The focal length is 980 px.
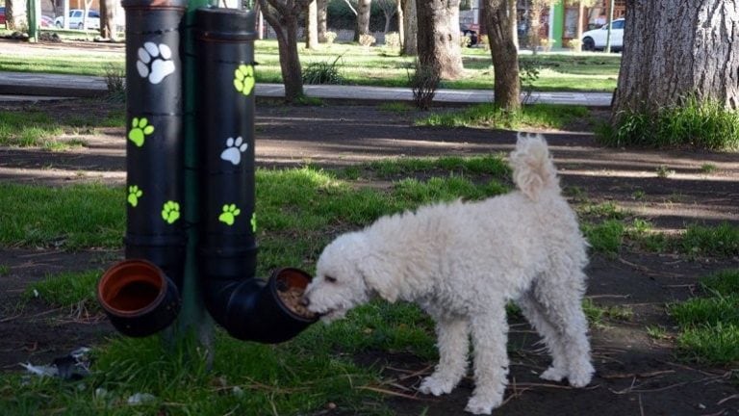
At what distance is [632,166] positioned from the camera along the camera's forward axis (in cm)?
997

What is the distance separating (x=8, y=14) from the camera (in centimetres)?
5191

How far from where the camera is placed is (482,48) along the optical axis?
55.5 metres

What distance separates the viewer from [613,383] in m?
4.45

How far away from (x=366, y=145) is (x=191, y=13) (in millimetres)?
7326

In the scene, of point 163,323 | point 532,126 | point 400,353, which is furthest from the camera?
point 532,126

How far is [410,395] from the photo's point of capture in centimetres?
424

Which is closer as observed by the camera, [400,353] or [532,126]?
[400,353]

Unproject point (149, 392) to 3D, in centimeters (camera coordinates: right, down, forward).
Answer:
(-89, 75, 399)

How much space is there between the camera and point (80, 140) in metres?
11.4

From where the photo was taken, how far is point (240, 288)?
4.04 m

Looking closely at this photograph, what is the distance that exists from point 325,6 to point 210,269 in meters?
55.6

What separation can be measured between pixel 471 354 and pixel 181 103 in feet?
6.19

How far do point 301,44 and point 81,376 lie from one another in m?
45.9

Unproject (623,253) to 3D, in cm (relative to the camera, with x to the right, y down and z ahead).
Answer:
(174, 31, 673)

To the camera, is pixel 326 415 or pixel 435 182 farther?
pixel 435 182

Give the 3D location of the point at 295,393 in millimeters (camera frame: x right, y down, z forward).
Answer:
(-305, 769, 4078)

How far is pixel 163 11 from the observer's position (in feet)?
12.7

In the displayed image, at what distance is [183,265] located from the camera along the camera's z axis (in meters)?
4.10

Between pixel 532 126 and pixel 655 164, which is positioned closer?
pixel 655 164

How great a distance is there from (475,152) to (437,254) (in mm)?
6817

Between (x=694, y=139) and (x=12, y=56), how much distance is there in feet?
83.6

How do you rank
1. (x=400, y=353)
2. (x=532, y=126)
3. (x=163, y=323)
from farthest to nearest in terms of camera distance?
(x=532, y=126) → (x=400, y=353) → (x=163, y=323)
